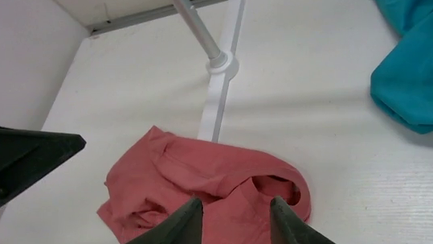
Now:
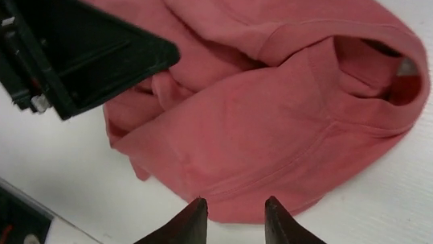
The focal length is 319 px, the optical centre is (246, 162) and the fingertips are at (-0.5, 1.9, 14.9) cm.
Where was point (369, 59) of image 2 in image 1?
[275, 185]
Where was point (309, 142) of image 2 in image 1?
[252, 235]
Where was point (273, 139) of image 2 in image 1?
[230, 237]
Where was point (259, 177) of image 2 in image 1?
out of view
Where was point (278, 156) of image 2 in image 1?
out of view
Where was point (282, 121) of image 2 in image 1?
[233, 225]
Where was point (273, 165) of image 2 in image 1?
out of view
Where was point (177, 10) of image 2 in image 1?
[168, 177]
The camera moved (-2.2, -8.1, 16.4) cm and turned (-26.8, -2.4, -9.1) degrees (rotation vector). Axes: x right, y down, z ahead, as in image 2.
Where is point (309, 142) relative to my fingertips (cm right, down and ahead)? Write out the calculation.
In image 1: (252, 235)
Lens distortion: small
Without the rotation = (252, 235) rotated by (26.8, 2.4, 9.1) degrees = (266, 85)
Parallax in y = 85 - 142 = -57 px
Pixels from centre = 85 - 162 = -77 px
Depth = (focal length · move down - pixels from centre · move ahead) / parallax = (319 · (-8.1) - (-77) · 16.4) / (-57) = (-2583.9 - (-1262.8)) / (-57) = -1321.1 / (-57) = 23.2 cm
Right of the camera = (x - centre x) · depth / focal length = (309 - 246) · 23.2 / 319 = 4.6 cm
Down from the camera = (y - centre y) · depth / focal length = (142 - 162) · 23.2 / 319 = -1.5 cm
Offset = (right, down, depth) - fingertips = (4.6, -1.5, 23.2) - (-0.5, 1.9, 14.9) = (5.1, -3.4, 8.3) cm
Between the fingers? no
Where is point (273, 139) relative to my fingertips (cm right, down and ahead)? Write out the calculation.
In image 1: (230, 237)
Lens distortion: small
Without the rotation = (230, 237) rotated by (26.8, 2.4, 9.1) degrees = (244, 83)
Parallax in y = 83 - 139 = -56 px
Pixels from centre = 83 - 162 = -79 px
Depth = (focal length · move down - pixels from centre · move ahead) / parallax = (319 · (-8.1) - (-79) · 16.4) / (-56) = (-2583.9 - (-1295.6)) / (-56) = -1288.3 / (-56) = 23.0 cm
Right of the camera = (x - centre x) · depth / focal length = (273 - 246) · 23.0 / 319 = 1.9 cm
Down from the camera = (y - centre y) · depth / focal length = (139 - 162) · 23.0 / 319 = -1.7 cm
Offset = (right, down, depth) - fingertips = (1.9, -1.7, 23.0) - (-0.5, 1.9, 14.9) = (2.4, -3.6, 8.1) cm
Between the fingers? no
